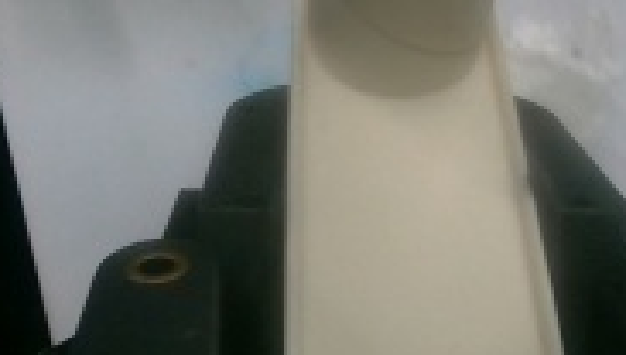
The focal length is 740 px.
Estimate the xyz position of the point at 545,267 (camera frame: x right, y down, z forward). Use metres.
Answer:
(0.025, 0.010, 0.079)

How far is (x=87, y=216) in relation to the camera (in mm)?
232

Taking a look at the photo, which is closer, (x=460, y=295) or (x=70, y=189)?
(x=460, y=295)

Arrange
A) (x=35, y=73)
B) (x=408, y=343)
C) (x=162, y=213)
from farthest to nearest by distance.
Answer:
(x=35, y=73)
(x=162, y=213)
(x=408, y=343)

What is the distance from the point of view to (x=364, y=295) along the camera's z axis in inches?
3.11

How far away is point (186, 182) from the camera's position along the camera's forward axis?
24.2cm

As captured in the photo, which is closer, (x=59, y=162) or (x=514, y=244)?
(x=514, y=244)

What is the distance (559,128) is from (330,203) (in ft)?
0.108

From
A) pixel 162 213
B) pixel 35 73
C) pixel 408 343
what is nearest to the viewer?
pixel 408 343

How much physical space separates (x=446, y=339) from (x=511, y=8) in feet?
0.827

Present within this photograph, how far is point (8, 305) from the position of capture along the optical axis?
0.253 metres

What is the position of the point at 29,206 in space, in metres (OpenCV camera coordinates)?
(-0.088, 0.009, 0.233)

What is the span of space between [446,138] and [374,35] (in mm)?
16

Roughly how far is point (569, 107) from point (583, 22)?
5.2 centimetres

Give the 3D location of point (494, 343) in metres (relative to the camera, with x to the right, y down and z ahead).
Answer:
(0.018, 0.017, 0.076)

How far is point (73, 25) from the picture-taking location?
0.282 metres

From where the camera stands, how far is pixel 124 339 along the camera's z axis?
64 millimetres

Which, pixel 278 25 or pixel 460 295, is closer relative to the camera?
pixel 460 295

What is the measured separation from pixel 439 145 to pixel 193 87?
19.0 centimetres

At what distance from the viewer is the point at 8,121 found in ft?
0.834

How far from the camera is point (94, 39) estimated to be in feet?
0.914

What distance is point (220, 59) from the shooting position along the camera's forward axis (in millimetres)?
275

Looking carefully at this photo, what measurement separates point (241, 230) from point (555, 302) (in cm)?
3.5
